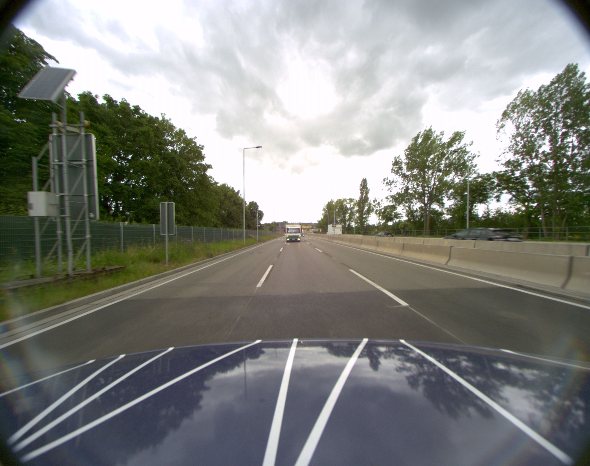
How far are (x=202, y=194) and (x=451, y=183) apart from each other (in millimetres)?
40647

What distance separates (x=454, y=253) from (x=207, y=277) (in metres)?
9.57

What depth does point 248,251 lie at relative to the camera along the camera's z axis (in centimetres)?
1951

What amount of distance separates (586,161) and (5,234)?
3873 centimetres

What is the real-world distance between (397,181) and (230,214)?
1557 inches

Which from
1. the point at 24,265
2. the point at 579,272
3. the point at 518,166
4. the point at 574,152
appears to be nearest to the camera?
the point at 579,272

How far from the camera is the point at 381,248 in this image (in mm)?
14384

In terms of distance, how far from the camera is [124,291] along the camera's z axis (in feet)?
19.5

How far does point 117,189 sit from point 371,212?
69.2 metres

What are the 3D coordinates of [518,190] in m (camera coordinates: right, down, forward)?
(27.72, -5.63, 25.79)

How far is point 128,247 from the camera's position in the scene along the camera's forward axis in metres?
11.1

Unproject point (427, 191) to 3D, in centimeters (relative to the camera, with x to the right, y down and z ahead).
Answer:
(2563, -847, 4054)

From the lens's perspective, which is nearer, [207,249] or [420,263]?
[420,263]

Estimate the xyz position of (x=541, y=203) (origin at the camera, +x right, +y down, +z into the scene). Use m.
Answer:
(26.72, -3.48, 22.55)

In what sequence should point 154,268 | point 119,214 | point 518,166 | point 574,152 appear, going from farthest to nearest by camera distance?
point 518,166 > point 574,152 > point 119,214 > point 154,268

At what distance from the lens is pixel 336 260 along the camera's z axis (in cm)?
1041

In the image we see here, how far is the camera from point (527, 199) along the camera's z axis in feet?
78.2

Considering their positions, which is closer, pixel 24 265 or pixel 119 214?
pixel 24 265

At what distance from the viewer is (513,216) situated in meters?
30.7

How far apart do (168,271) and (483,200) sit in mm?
39860

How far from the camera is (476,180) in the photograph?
30544 millimetres

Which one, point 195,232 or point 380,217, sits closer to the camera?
point 195,232

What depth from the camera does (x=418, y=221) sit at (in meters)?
44.4
